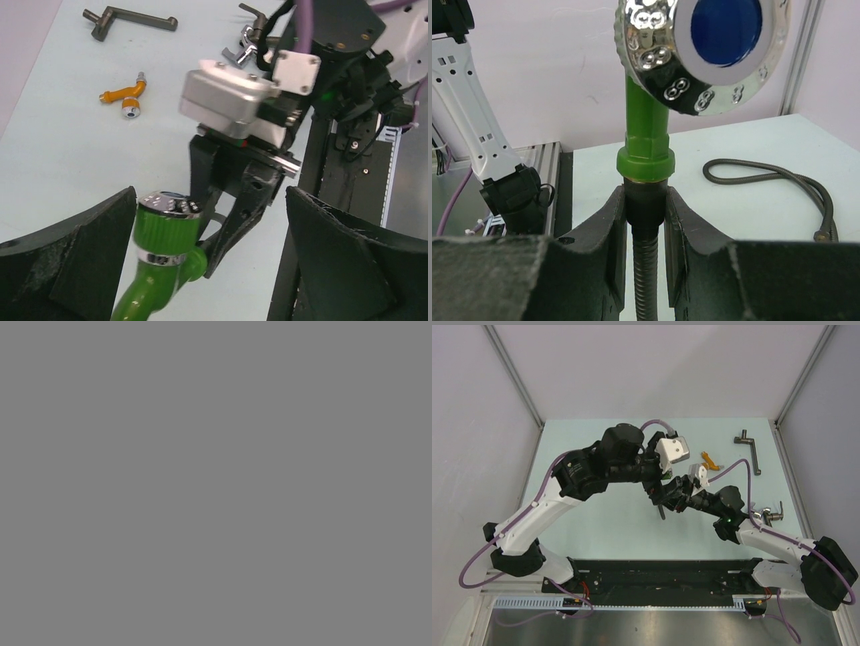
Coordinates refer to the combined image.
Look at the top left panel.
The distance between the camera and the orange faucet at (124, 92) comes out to 59.1 cm.
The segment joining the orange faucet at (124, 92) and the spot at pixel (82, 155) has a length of 17.2 cm.
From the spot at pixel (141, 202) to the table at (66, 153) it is 54.9 cm.
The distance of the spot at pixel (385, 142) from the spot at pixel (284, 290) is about 34.6 cm.
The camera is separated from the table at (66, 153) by 59.8 cm.
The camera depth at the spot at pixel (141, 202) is 14.3 cm.
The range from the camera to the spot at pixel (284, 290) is 48.0 cm.
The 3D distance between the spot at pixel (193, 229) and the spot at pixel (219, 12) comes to 62.5 cm.
